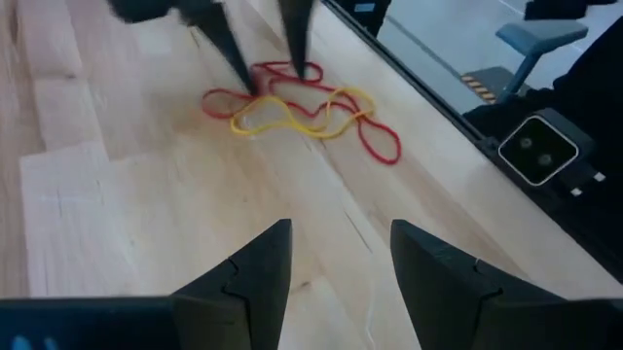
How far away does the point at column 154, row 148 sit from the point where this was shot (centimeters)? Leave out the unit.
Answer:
20.9
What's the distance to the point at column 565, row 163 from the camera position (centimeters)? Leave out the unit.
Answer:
22.3
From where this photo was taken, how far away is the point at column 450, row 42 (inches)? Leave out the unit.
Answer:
88.6
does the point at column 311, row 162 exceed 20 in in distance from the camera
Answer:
nope
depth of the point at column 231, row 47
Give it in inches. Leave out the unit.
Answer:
9.3
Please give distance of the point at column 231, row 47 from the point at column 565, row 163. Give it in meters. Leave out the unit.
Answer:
0.257
